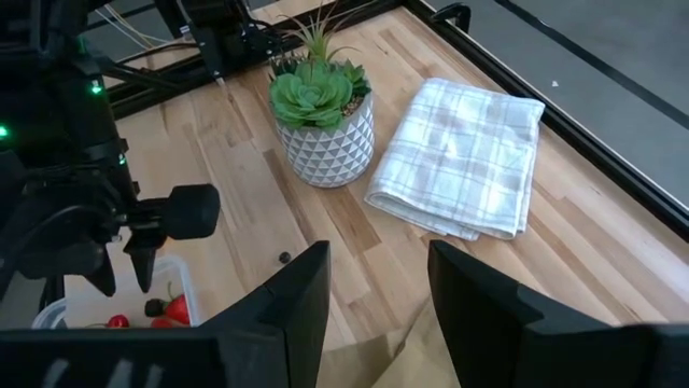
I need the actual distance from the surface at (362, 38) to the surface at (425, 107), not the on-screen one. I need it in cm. 25.2cm
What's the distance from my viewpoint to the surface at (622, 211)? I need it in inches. 18.0in
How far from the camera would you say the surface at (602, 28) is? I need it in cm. 194.4cm
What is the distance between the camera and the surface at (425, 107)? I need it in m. 0.550m
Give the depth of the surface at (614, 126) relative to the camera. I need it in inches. 62.0in
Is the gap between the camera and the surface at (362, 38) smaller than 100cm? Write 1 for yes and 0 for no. 1
